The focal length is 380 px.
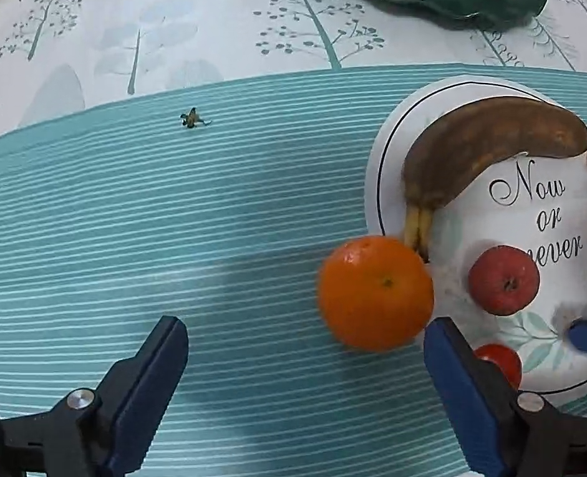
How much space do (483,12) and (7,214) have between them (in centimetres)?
35.2

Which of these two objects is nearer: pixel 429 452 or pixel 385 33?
pixel 429 452

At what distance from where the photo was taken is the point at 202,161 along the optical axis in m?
0.19

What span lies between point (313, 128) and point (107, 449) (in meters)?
0.18

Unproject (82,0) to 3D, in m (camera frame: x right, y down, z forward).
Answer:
(-0.188, -0.207, 0.252)

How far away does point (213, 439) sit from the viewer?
0.476 ft

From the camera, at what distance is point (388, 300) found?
133 mm

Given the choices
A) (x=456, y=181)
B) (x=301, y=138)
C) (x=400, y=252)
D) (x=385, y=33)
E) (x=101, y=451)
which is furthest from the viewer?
(x=385, y=33)

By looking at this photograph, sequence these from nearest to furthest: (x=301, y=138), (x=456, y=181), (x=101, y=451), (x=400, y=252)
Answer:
1. (x=101, y=451)
2. (x=400, y=252)
3. (x=456, y=181)
4. (x=301, y=138)

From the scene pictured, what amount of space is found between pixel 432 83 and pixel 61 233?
0.764 ft

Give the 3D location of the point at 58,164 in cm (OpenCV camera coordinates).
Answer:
(-13.8, -4.2, 19.1)

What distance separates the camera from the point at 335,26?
232mm

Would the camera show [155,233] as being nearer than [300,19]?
Yes

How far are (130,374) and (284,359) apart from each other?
84 mm

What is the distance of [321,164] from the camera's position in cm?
19.2

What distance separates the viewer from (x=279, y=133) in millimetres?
199

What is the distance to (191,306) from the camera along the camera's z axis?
0.17m

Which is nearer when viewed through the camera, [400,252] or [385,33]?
[400,252]

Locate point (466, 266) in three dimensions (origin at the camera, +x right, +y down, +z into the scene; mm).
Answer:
(84, 14, 173)

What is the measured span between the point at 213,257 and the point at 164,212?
1.39 inches

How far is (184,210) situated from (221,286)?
4.3cm

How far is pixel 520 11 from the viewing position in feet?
0.76

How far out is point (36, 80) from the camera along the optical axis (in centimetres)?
21.7
